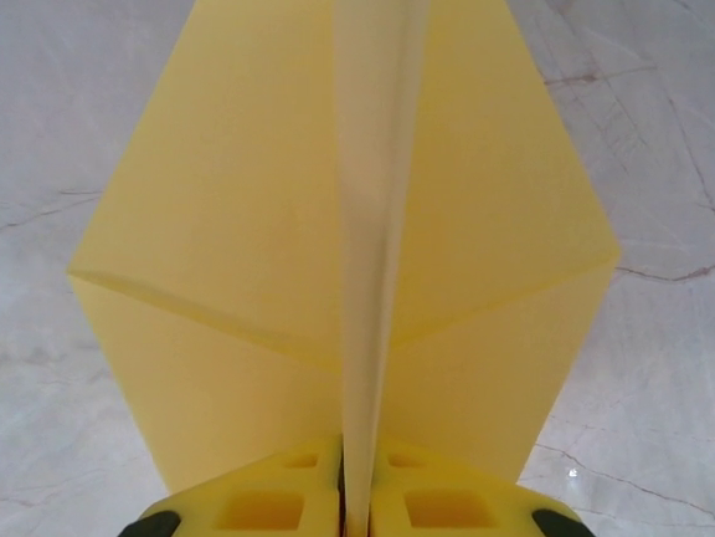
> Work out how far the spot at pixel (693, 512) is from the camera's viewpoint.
Estimated at 13.1 centimeters.
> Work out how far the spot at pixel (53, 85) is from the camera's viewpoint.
Estimated at 12.0 centimeters.
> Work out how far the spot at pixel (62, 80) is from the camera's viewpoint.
Estimated at 12.0 centimeters.
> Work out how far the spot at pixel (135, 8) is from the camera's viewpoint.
Estimated at 11.6 centimeters.
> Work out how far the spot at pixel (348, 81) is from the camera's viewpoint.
Estimated at 11.0 centimeters.
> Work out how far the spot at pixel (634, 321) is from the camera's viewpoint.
Estimated at 12.3 centimeters.
